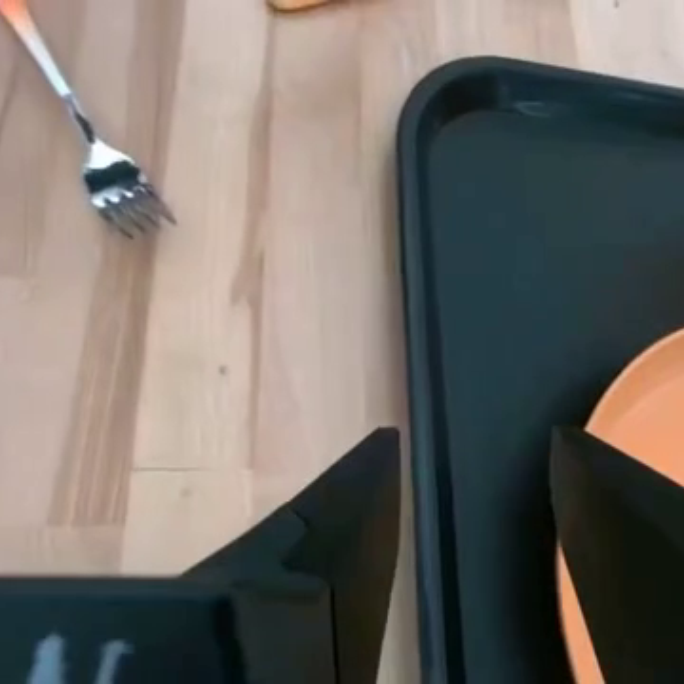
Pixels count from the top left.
Starting from the centre of the picture, which direction leads toward the tray @ x=593, y=236, left or right?
=> right
If someone looks at a mirrored copy of this photo, which side, right or left, should they search for the tray @ x=593, y=236?
=> left
